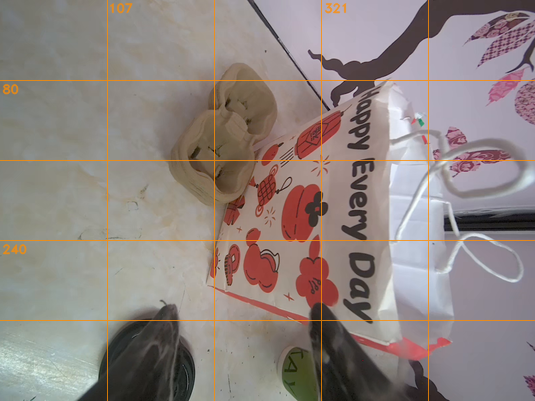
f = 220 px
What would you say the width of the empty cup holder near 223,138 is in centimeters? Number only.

9.5

